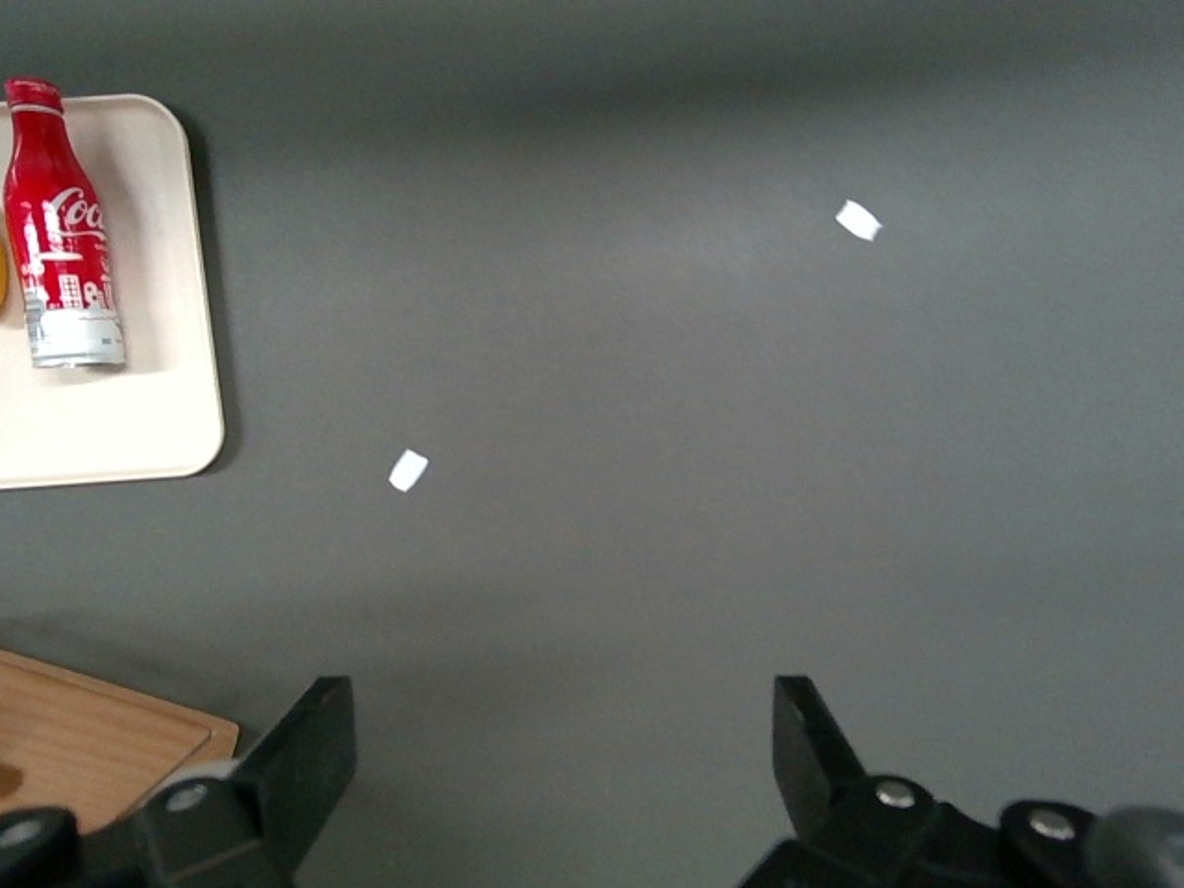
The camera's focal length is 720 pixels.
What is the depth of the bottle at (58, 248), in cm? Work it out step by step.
True size ≈ 18.6 cm
Endpoints: (31, 79), (78, 366)
Size in pixels = sqrt((78 - 31)^2 + (366 - 79)^2) = 291 px
Depth = focal length * true size / size in pixels = 720 * 18.6 / 291 = 46.0 cm
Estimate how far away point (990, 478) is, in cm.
54.3
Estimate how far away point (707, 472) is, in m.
0.54
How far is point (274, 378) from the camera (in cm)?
52.0
